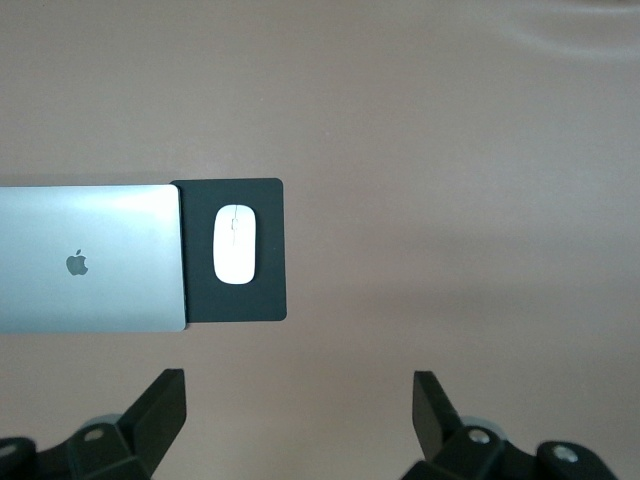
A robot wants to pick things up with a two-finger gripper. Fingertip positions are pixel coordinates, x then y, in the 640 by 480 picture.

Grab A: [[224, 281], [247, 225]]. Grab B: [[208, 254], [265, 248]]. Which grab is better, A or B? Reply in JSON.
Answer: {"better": "B", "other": "finger_hits_object"}

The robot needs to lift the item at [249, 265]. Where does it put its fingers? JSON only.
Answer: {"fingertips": [[209, 247], [263, 247]]}

